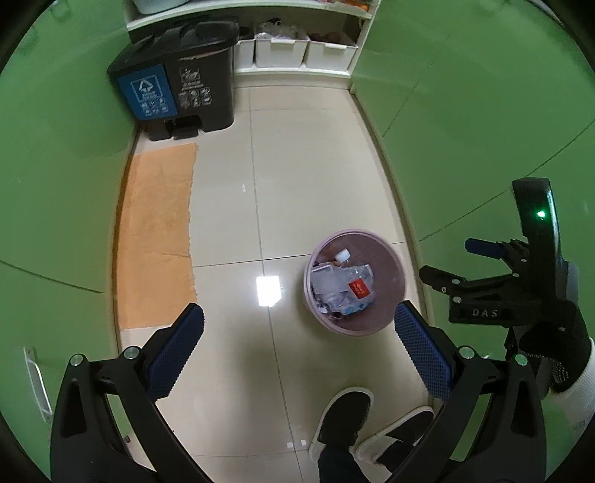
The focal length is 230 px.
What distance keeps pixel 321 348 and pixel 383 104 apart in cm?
82.3

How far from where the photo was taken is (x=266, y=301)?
588mm

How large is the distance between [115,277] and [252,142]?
0.643m

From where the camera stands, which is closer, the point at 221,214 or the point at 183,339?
the point at 183,339

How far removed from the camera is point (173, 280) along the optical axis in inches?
22.28

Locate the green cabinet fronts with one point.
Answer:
(56, 186)

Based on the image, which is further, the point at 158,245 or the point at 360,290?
the point at 158,245

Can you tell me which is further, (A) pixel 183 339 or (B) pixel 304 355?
(B) pixel 304 355

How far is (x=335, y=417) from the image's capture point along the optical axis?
1.555 feet

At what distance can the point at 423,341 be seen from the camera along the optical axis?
0.077 m

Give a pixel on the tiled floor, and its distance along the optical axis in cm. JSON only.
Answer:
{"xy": [298, 167], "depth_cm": 72.6}

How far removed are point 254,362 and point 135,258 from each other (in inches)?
18.23

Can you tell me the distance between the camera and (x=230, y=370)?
0.517 metres

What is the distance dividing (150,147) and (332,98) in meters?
0.795

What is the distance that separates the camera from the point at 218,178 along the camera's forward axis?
2.226 feet

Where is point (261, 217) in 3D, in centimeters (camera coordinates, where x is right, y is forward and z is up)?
(-10.1, 65.7, 6.9)

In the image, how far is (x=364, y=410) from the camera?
47.9cm

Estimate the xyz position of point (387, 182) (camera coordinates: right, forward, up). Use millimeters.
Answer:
(328, 762, 212)

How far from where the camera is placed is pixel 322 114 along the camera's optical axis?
82.6 cm
